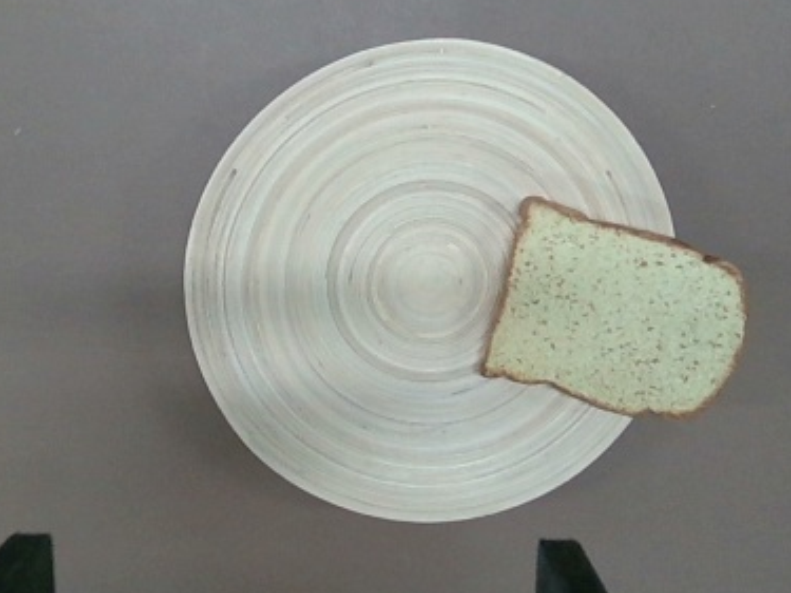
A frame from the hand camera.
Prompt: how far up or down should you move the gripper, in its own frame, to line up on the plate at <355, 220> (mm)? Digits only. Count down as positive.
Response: -47

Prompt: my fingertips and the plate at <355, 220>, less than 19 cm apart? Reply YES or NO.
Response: NO

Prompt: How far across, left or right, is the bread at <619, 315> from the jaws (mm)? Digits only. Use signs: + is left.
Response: -170

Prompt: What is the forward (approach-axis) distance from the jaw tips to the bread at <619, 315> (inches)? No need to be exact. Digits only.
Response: 13

